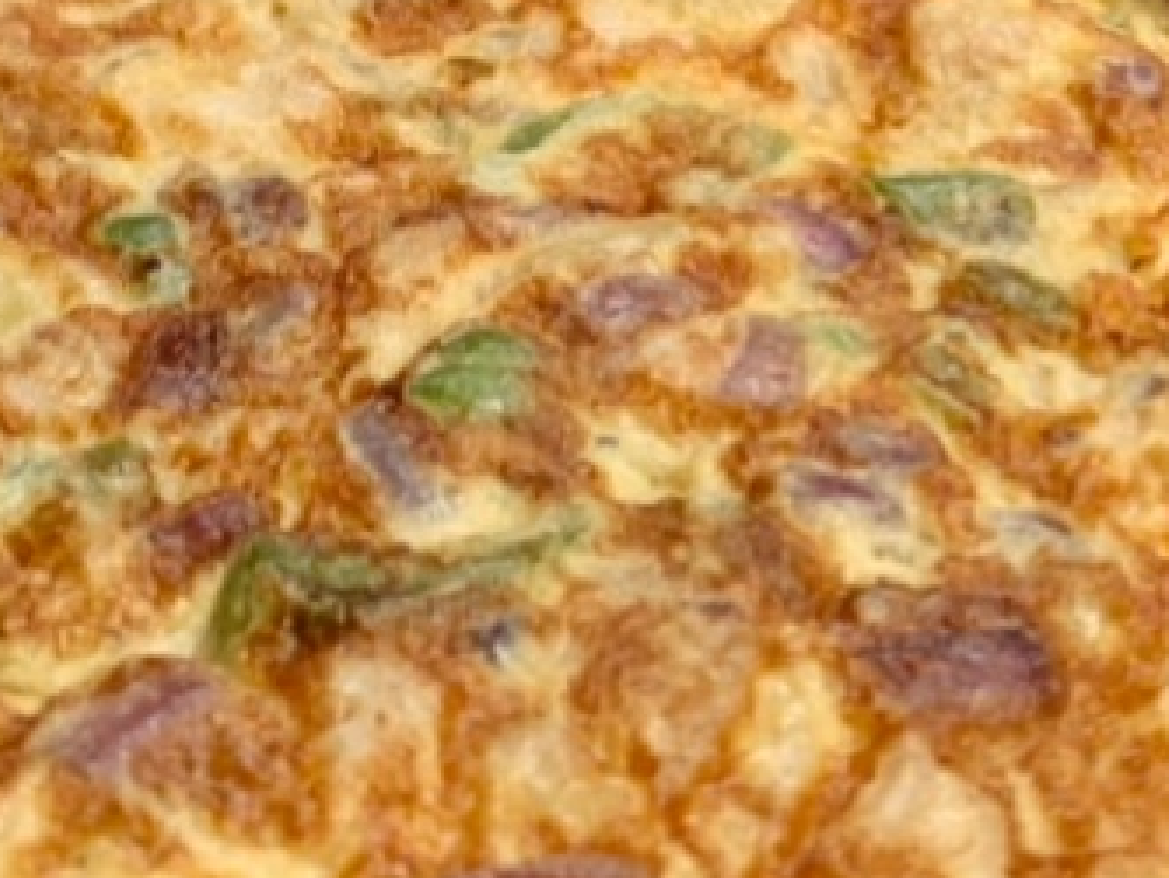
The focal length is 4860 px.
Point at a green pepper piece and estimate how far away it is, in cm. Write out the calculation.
Location: (355, 582)
Edge pixels: (208, 610), (582, 533)
Size in the image = sqrt((582 - 208)**2 + (610 - 533)**2) = 382 px
True size ~ 3.0 cm
Distance from the camera = focal length * true size / size in the image = 4860 * 3.0 / 382 = 38.2 cm
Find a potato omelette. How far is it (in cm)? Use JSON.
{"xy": [183, 533], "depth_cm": 38.2}
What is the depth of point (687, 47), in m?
0.428
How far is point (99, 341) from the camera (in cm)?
39.6
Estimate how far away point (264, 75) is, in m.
0.421
